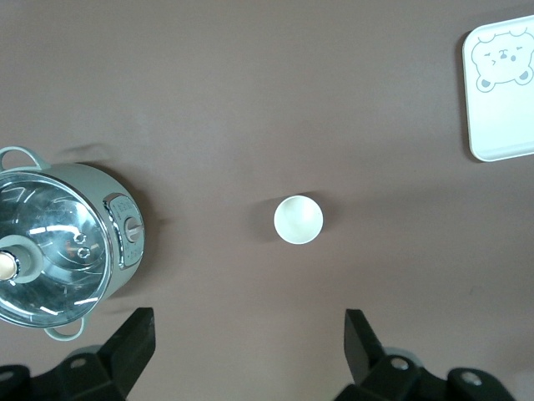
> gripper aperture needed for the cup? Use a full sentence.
The estimated width of the cup is 3.0 inches.
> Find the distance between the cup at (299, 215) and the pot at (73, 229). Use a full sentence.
The 3D distance between the cup at (299, 215) and the pot at (73, 229) comes to 14.7 inches.
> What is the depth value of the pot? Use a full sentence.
From where the picture was taken, the pot is about 21.0 inches away.
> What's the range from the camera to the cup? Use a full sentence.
The distance from the camera to the cup is 20.4 inches.
